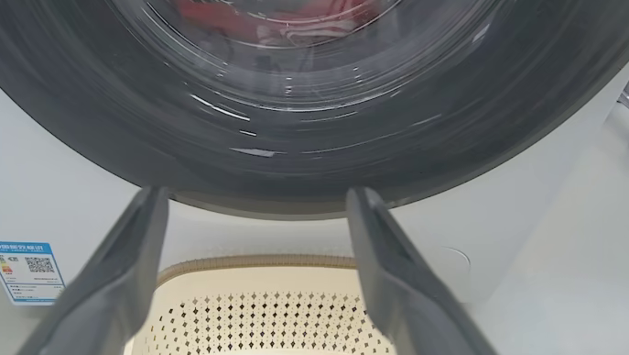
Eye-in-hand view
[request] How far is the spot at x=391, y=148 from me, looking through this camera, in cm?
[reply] 32.9 centimetres
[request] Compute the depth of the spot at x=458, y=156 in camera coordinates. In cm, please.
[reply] 33.4 centimetres
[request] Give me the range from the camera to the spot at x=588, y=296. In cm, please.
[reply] 64.7 centimetres
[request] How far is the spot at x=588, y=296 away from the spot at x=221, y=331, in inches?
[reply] 19.2 inches
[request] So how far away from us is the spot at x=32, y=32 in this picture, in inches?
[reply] 9.4 inches
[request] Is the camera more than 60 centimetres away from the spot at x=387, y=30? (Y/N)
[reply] N
